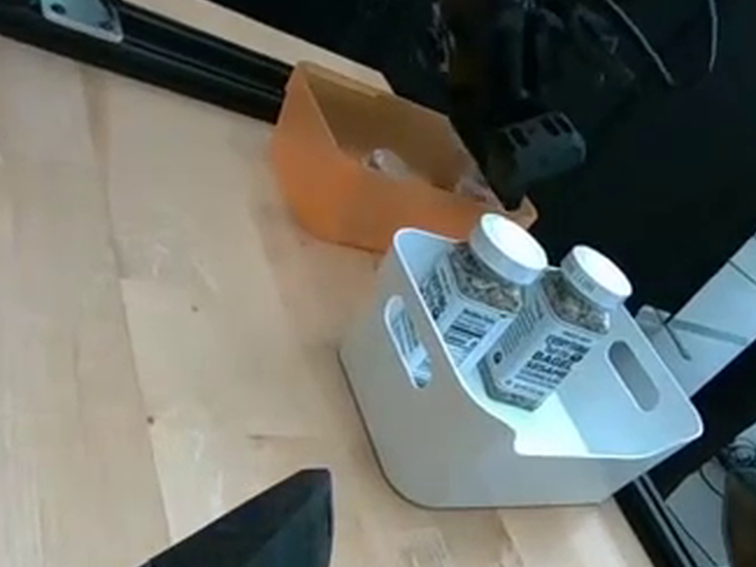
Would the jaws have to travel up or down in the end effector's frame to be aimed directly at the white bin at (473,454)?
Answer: down
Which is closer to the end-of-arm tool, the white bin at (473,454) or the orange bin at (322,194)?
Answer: the white bin
